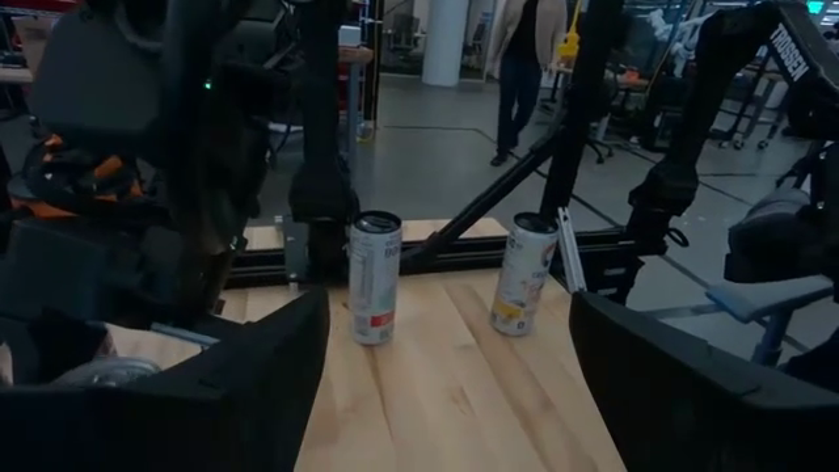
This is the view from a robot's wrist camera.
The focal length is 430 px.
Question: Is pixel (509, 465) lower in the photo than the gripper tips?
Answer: yes

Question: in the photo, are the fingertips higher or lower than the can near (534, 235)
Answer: lower

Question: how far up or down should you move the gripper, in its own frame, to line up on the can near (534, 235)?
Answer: 107 millimeters down

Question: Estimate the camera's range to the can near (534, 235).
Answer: 492 millimeters

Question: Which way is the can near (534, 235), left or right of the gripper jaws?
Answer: right

